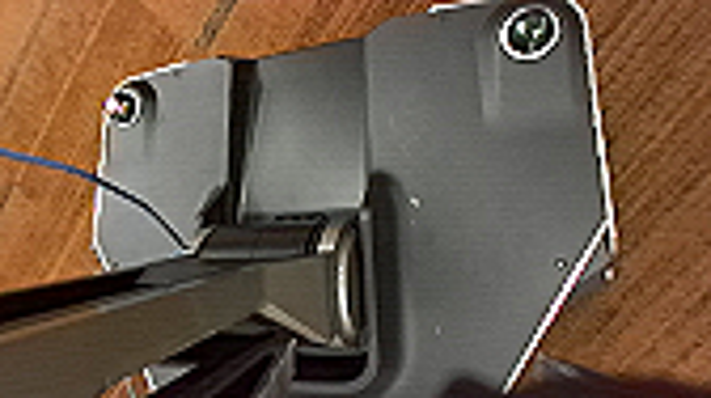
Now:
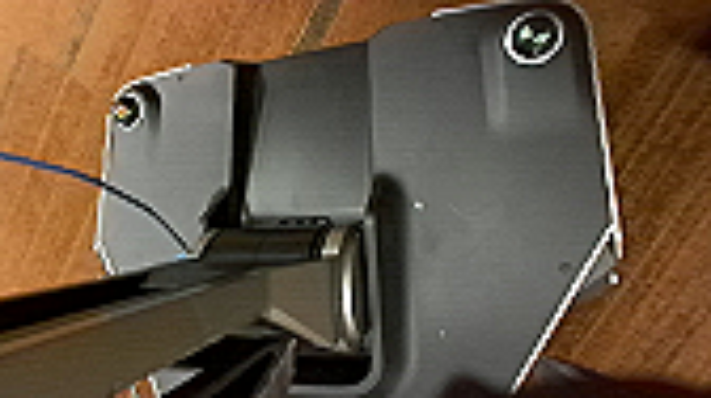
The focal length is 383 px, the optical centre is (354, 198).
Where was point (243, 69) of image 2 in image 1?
[239, 65]
